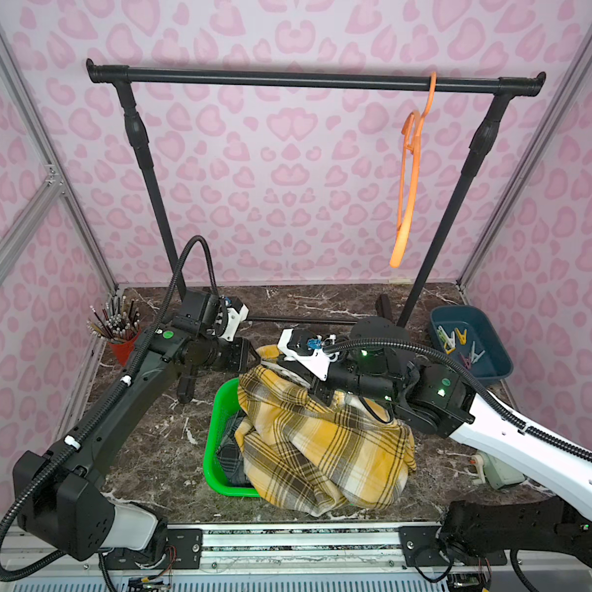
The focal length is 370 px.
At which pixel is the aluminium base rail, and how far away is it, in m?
(231, 551), 0.765 m
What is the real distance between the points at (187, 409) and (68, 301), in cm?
45.8
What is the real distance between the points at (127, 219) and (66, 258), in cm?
20.0
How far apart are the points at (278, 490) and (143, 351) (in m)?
0.395
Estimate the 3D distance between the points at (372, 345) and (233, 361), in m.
0.304
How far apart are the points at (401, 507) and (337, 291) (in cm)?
65.1
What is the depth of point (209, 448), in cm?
79.8
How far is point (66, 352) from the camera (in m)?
1.022
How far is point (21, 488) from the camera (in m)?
0.413
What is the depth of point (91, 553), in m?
0.443
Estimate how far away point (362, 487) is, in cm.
65.7
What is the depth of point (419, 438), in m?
0.903
